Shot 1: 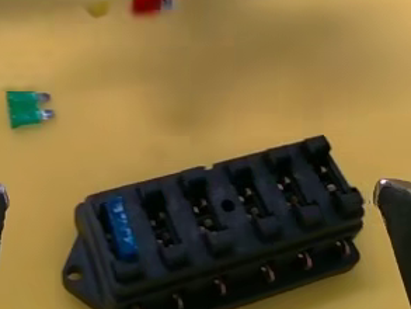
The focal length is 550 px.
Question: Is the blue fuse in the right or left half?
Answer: left

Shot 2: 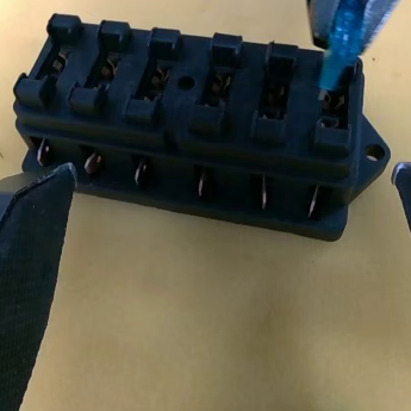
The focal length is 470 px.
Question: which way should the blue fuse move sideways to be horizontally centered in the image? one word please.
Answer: left

